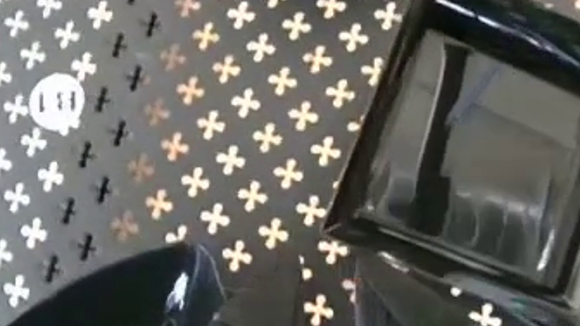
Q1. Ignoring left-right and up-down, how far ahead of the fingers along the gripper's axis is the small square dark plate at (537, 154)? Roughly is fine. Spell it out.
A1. Three centimetres.

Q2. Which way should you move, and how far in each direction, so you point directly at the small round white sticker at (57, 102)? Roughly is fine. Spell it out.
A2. Left: seven centimetres, up: two centimetres.

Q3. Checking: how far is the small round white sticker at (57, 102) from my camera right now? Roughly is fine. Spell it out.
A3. Sixteen centimetres.

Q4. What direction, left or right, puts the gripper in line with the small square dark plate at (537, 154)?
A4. Right.

